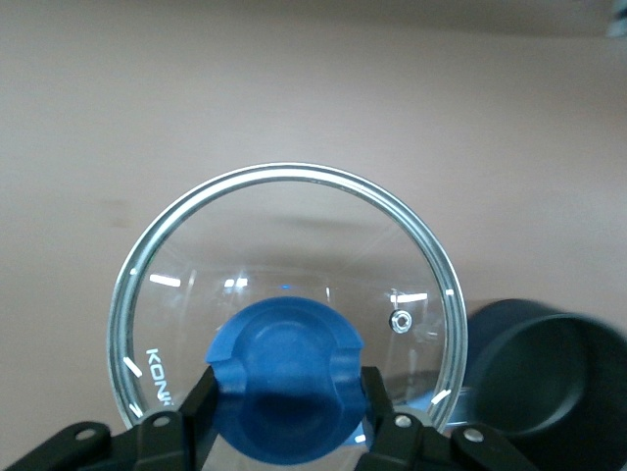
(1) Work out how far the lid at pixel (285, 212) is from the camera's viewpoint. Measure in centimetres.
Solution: about 39 cm
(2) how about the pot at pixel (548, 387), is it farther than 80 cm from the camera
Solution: nope
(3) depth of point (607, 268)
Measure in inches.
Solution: about 16 in
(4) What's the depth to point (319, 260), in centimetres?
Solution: about 40 cm
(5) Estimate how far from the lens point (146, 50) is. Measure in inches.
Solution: about 15 in
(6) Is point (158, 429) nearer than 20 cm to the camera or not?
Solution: yep
